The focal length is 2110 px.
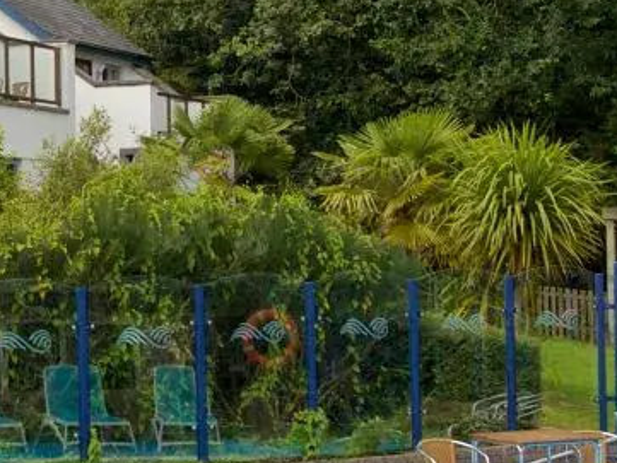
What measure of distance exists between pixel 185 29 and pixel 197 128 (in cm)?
998

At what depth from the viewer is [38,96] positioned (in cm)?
3099

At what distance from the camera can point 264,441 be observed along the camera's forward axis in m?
16.5

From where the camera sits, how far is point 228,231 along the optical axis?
17551 mm

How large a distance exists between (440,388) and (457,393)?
15 cm

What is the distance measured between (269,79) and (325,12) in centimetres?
176

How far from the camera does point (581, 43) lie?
3262 centimetres

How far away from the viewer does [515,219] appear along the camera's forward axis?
2624 cm

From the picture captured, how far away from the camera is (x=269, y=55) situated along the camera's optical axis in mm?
39242

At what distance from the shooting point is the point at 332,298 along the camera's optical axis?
690 inches

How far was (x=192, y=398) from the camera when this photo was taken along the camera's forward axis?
1613 cm

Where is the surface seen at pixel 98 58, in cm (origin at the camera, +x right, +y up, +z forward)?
(-395, 326, 3975)

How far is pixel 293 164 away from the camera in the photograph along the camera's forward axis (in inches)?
1419

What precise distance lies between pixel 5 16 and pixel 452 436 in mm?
21398

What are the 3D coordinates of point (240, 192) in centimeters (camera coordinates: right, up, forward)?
(-66, 37, 2012)

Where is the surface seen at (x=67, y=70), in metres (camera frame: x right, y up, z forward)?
(-3.63, 2.43, 31.84)

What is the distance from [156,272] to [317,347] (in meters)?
1.41

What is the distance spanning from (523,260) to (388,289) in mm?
8715
